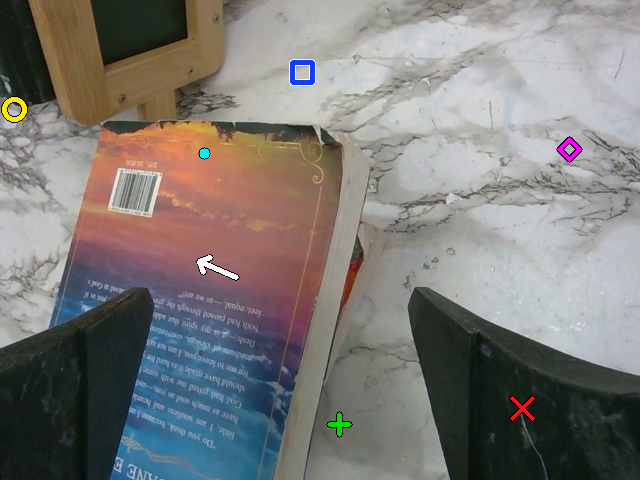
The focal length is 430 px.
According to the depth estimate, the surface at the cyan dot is 7.9in from the camera.
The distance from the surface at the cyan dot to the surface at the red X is 6.6in.
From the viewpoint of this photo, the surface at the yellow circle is 16.8in away.
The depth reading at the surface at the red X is 3.1in.
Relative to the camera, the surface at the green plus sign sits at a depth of 11.8in.
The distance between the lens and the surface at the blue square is 13.8in.
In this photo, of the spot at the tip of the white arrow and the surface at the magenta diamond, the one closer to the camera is the spot at the tip of the white arrow.
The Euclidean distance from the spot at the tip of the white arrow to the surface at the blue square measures 8.5in.
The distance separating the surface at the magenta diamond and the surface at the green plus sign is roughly 9.5in.
